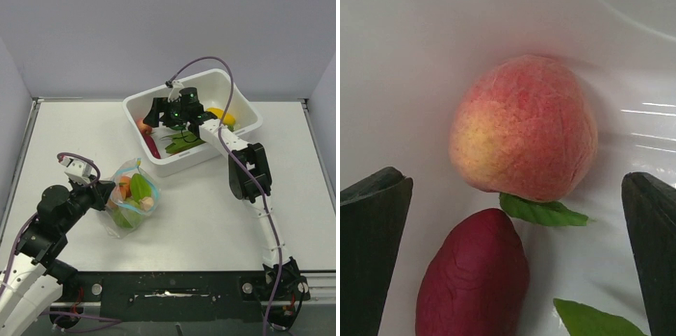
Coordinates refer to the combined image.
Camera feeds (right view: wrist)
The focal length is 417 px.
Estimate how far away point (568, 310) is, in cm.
18.3
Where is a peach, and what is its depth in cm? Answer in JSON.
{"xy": [525, 126], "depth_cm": 17.2}
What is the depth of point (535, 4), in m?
0.161
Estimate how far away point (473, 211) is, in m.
0.237
